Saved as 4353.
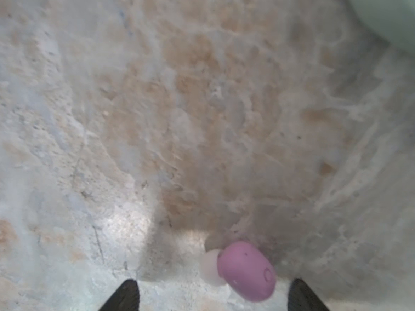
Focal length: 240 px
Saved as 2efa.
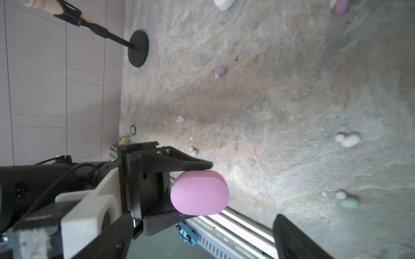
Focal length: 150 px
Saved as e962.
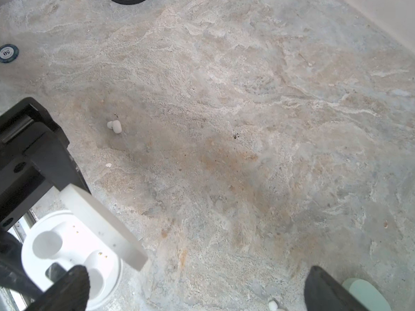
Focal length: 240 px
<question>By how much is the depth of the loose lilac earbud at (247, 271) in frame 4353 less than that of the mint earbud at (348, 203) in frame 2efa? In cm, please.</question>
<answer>13.9</answer>
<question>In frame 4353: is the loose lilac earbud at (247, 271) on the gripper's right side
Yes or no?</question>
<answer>Yes.</answer>
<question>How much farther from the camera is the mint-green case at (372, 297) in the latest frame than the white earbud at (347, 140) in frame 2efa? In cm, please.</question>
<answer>11.2</answer>
